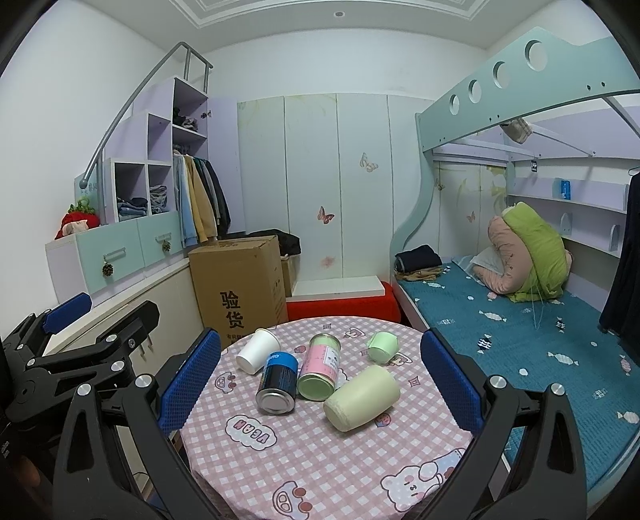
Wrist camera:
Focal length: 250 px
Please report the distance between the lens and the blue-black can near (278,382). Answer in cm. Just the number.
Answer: 36.3
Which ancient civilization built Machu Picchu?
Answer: The Inca civilization built Machu Picchu.
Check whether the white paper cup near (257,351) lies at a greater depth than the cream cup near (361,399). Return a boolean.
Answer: true
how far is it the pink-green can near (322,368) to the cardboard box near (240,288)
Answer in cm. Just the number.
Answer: 90.8
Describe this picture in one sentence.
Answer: Two black grippers with blue pads reach toward a round table with a pink checked cloth holding cups and cans, in a bedroom with a teal-covered bed, open shelves of clothes and a cardboard box.
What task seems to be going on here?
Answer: Handling cups and cans on a table
